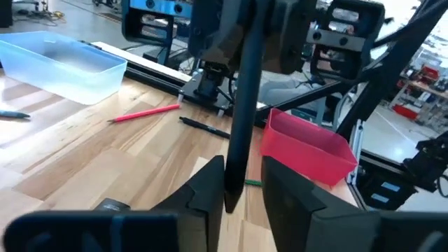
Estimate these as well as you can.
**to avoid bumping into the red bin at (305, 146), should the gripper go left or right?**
left

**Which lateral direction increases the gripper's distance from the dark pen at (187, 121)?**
right

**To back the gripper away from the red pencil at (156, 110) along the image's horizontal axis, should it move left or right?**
right

